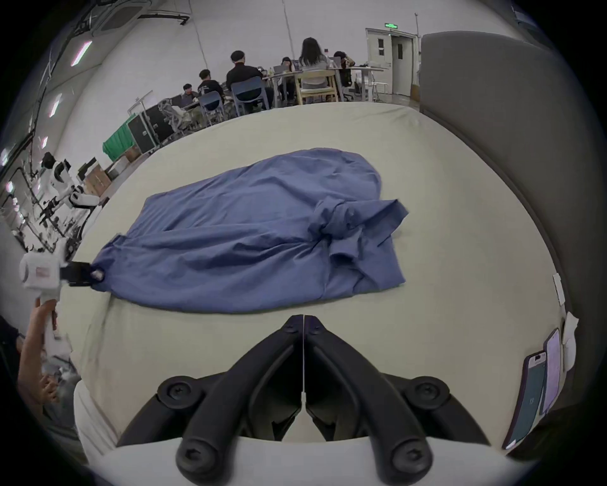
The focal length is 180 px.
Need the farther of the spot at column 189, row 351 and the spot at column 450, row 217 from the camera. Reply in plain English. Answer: That would be the spot at column 450, row 217.
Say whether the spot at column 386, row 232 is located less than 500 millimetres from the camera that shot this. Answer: yep
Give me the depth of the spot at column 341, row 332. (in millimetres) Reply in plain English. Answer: Somewhere near 181 millimetres.
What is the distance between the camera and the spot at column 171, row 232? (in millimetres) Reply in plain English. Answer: Roughly 309 millimetres.
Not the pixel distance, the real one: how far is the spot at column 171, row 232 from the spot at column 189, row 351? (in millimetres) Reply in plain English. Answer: Somewhere around 243 millimetres.
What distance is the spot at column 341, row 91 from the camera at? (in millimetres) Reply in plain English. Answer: The spot at column 341, row 91 sits about 2172 millimetres away.
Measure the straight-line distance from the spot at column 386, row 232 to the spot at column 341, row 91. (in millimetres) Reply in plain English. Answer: Best guess: 3135 millimetres.
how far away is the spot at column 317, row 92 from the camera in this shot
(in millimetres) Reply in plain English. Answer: About 1933 millimetres.
